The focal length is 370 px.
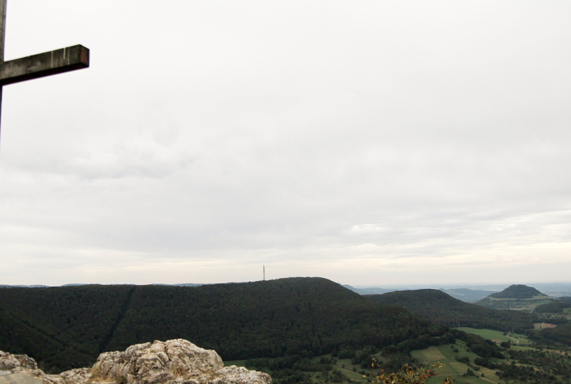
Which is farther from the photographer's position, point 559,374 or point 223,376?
point 559,374

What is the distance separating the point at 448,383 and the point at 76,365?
147 ft

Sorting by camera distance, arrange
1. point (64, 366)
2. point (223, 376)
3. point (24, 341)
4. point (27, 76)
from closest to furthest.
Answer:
1. point (27, 76)
2. point (223, 376)
3. point (64, 366)
4. point (24, 341)

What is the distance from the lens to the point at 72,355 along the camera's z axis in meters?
48.0

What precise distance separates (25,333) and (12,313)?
566 inches

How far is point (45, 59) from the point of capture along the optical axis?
578cm

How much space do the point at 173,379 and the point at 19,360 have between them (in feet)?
12.5

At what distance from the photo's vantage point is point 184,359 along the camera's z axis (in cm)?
861

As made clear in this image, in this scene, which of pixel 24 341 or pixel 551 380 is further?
pixel 551 380

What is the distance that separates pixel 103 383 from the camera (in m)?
7.40

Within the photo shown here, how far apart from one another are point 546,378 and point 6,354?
95.7 metres

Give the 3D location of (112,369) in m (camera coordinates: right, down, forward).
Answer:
(-3.97, 4.09, 8.19)

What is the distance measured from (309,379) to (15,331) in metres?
54.5

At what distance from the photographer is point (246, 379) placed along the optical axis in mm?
7570

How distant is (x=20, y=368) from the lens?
7.66m

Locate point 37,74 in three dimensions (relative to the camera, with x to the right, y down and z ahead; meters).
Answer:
(-3.93, -1.84, 5.90)

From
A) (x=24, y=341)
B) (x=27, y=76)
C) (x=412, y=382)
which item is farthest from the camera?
(x=24, y=341)

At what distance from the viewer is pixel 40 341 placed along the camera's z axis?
170ft

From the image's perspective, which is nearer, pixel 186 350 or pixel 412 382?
pixel 186 350

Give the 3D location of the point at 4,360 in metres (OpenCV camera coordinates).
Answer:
(-6.20, 3.71, 7.84)

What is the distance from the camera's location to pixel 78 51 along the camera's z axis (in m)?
5.54

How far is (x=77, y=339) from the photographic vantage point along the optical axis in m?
72.2

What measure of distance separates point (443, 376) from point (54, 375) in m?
87.3
